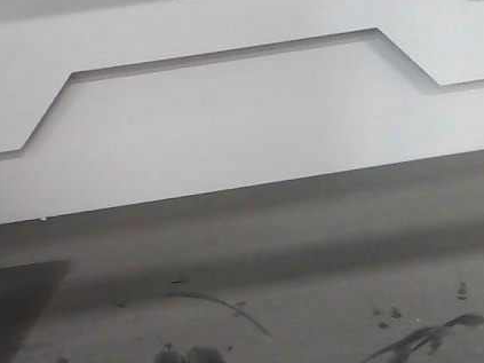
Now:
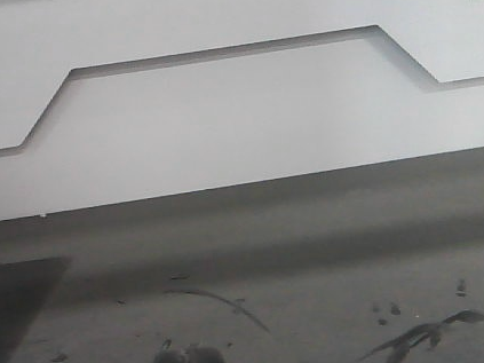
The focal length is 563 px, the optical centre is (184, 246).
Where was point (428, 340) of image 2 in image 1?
[429, 344]
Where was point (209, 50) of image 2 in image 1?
[210, 54]
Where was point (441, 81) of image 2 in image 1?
[441, 84]
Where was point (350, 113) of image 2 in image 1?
[350, 116]
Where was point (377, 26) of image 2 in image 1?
[377, 29]
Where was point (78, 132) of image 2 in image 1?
[78, 135]
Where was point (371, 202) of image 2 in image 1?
[371, 204]
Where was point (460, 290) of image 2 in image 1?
[461, 293]
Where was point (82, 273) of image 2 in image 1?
[83, 276]
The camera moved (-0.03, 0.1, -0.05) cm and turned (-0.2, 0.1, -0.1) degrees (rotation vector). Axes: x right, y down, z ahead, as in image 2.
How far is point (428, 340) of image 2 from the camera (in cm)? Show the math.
Same point in image 1: (429, 344)
Lens distortion: small
Without the rotation = (429, 344) rotated by (0.2, -0.1, 0.1) degrees = (428, 342)
Shift in y = 342 − 340 = 2 px, too small to triangulate
Estimated depth ≈ 48.1 cm
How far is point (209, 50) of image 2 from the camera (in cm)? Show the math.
Same point in image 1: (210, 54)
Lens distortion: small
Without the rotation = (210, 54) rotated by (0.2, -0.1, 0.1) degrees = (209, 52)
Shift in y = 52 − 50 = 2 px, too small to triangulate
Estimated depth ≈ 93.8 cm
